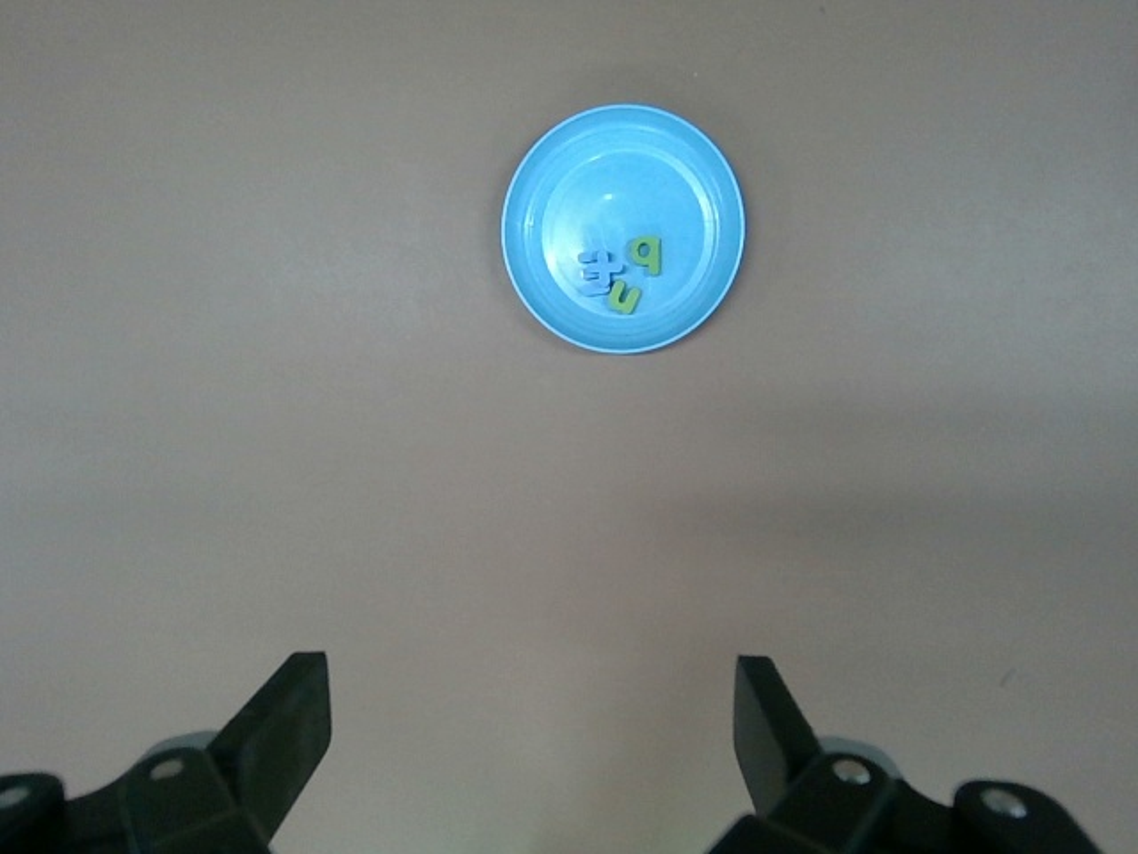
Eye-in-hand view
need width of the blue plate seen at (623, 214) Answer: 19.9 cm
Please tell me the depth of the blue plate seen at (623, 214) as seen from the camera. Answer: 58.1 cm
